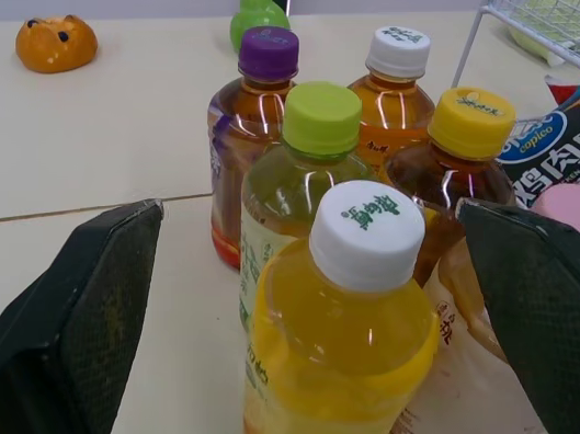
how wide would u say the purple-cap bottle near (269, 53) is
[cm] 2.9
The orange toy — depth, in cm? 46.1
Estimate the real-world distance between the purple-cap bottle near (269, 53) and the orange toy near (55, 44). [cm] 35.8
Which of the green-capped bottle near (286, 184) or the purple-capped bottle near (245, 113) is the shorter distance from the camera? green-capped bottle
